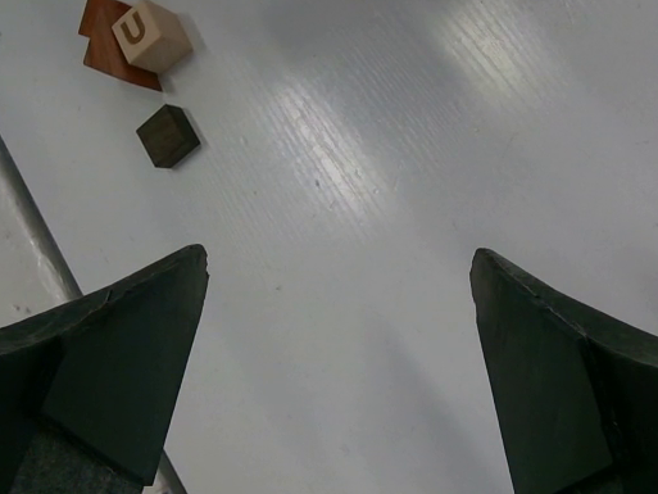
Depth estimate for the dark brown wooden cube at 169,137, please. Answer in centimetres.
31.5 cm.
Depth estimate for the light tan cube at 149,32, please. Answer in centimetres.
30.1 cm.
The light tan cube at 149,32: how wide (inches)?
1.6 in.
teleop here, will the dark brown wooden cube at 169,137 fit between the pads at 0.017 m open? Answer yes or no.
No.
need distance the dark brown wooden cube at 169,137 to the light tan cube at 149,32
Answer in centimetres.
6.4 cm.
